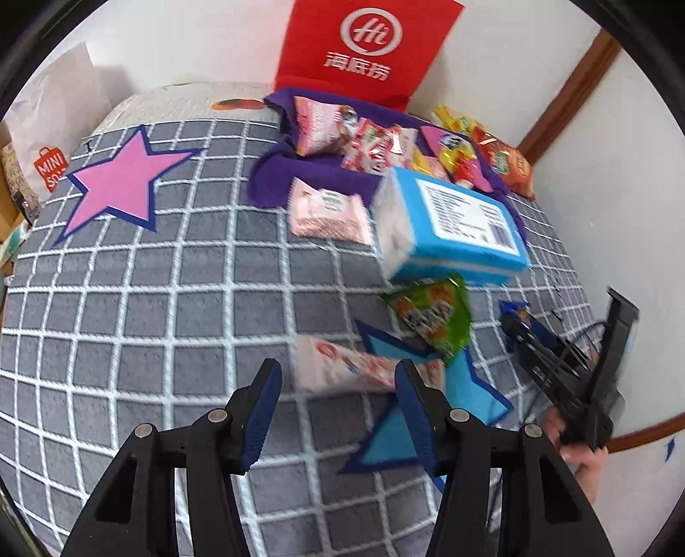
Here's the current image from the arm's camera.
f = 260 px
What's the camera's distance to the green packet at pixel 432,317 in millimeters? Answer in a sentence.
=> By my estimate, the green packet at pixel 432,317 is 184 millimeters from the camera.
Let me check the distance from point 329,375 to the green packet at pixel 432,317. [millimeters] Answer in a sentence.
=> Going straight from point 329,375 to the green packet at pixel 432,317 covers 93 millimeters.
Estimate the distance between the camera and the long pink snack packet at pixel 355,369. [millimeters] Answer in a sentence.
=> The photo places the long pink snack packet at pixel 355,369 at a depth of 143 millimeters.
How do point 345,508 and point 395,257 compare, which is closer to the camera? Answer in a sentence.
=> For point 345,508 versus point 395,257, closer to the camera is point 345,508.
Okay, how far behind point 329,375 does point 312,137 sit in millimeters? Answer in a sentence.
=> Along the optical axis, point 312,137 lies beyond point 329,375 by 100 millimeters.
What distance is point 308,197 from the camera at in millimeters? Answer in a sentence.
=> The distance between the lens and point 308,197 is 210 millimeters.
